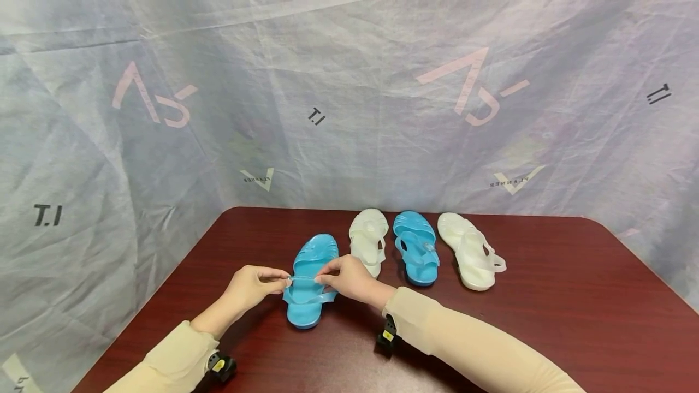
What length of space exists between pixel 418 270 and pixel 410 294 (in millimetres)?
144

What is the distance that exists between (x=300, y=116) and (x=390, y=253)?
381mm

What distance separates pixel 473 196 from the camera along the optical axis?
659 millimetres

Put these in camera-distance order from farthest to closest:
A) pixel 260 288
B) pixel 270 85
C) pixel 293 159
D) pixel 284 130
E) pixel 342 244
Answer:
pixel 342 244
pixel 293 159
pixel 284 130
pixel 270 85
pixel 260 288

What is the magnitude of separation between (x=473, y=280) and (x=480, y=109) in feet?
1.173

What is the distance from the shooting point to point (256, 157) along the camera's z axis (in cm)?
62.5

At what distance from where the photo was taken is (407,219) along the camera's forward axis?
0.638 meters

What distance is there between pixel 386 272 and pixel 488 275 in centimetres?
19.4

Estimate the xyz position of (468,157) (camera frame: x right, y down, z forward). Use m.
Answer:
(0.262, -0.095, 0.567)

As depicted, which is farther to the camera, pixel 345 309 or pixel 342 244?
pixel 342 244

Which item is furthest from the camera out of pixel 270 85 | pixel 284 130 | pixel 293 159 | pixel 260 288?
pixel 293 159

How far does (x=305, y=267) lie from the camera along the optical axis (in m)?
0.546

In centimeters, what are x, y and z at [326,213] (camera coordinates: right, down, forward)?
(-6.5, 5.5, 75.8)

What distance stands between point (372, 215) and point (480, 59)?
0.418 meters

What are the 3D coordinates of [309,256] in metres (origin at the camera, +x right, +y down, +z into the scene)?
(-0.084, 0.144, 0.558)

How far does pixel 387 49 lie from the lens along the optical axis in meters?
0.413

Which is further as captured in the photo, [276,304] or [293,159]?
[293,159]

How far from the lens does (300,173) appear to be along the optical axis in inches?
24.90

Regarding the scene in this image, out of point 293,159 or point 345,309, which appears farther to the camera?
point 293,159

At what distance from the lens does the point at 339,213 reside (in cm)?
75.1

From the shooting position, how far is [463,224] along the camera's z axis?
615mm

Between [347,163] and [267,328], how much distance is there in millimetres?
391

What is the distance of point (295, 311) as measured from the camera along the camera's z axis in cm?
45.3
